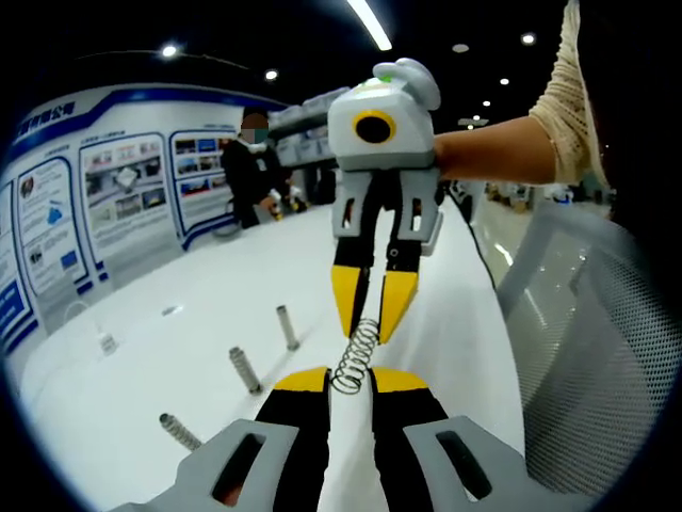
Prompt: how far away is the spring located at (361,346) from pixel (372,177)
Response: Estimated: 0.123 m.

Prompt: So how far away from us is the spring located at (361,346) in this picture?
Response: I'd say 0.141 m.

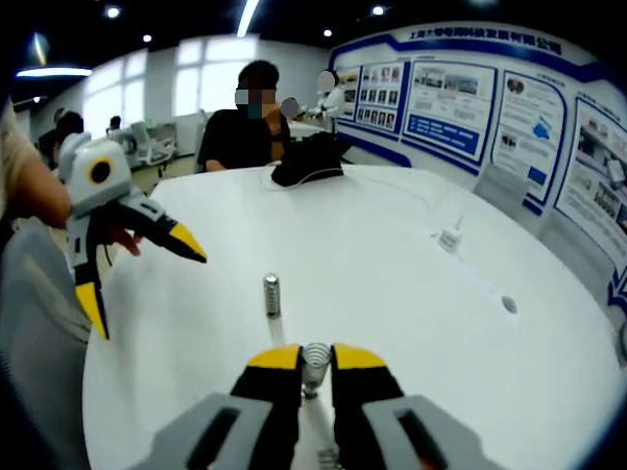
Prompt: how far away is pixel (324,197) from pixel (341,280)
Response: Estimated: 0.265 m.

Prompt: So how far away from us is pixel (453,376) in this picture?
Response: I'd say 0.159 m.

